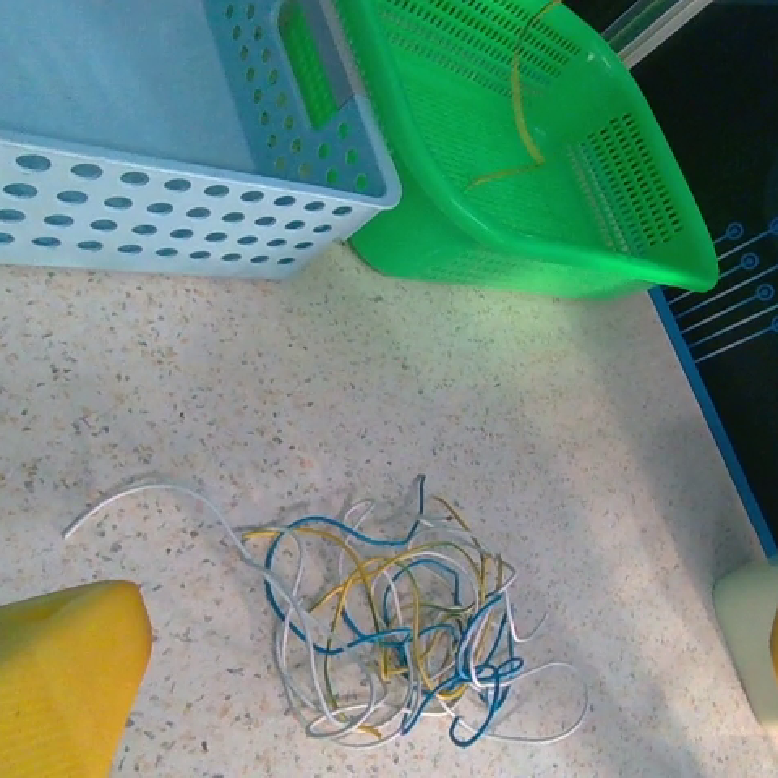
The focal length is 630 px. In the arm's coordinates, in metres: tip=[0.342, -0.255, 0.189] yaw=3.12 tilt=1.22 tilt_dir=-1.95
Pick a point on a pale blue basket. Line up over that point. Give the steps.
Pale blue basket: pixel (115, 133)
Going straight down, the gripper lands at: (82, 718)
Error right in the picture: about -0.065 m, after correcting for the viewing angle (in raw pixels, the point is right of the landing spot)
Error up in the picture: about 0.238 m
Picture right, in the arm's axes = (cos(yaw), sin(yaw)) = (cos(3.12), sin(3.12)) = (-1.000, 0.022)
Picture up, in the arm's axes = (-sin(yaw), cos(yaw)) = (-0.022, -1.000)
Move = error right * picture right + error up * picture up = -0.065 * (-1.000, 0.022) + 0.238 * (-0.022, -1.000) = (0.060, -0.239) m
Goal = tip + move = (0.342, -0.255) + (0.060, -0.239) = (0.402, -0.494) m
Length of the move = sqrt(0.060^2 + (-0.239)^2) = 0.246 m
Lined up to begin with (within 0.02 m)? 0.246 >= 0.02, so no
